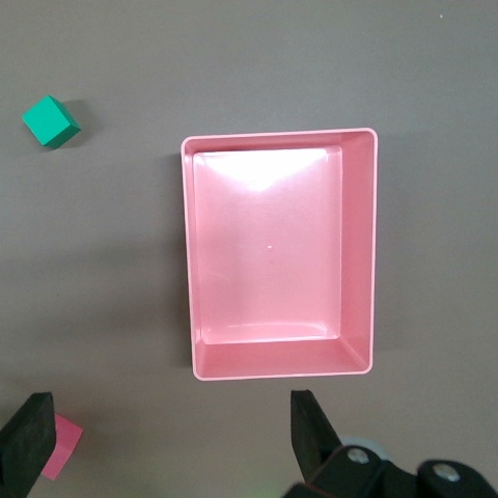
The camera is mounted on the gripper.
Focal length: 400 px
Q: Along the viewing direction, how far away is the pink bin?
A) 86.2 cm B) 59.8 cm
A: B
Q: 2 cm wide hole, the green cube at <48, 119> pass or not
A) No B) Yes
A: A
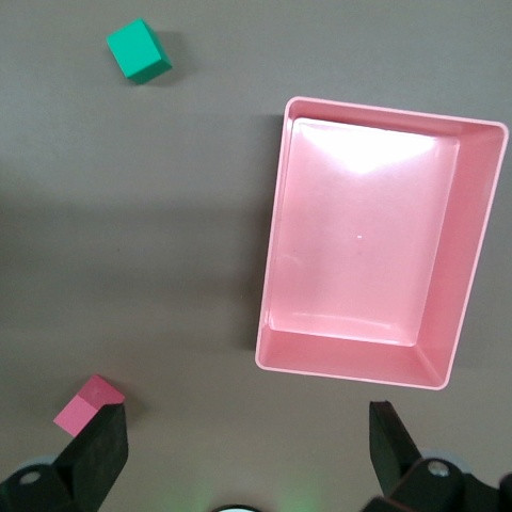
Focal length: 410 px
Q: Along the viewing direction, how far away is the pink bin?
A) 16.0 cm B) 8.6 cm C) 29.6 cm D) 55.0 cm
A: D
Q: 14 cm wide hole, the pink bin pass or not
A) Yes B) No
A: B
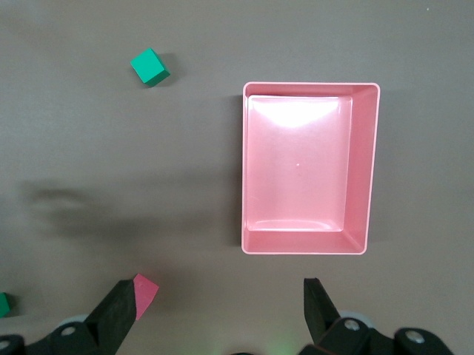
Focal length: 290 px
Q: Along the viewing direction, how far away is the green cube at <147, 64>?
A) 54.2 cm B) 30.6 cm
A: A
